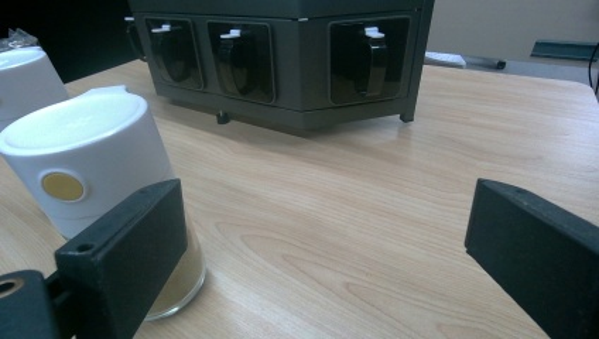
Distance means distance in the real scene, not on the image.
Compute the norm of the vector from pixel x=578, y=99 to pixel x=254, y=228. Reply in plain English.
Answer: Roughly 46.1 cm.
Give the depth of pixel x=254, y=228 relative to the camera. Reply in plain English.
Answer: 25.2 cm.
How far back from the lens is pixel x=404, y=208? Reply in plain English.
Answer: 26.1 cm.
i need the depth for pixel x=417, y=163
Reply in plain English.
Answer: I'd say 31.3 cm.
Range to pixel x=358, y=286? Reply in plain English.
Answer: I'd estimate 20.4 cm.
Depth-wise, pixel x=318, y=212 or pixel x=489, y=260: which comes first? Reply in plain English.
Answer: Looks like pixel x=489, y=260.
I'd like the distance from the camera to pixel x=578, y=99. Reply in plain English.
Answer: About 40.8 cm from the camera.
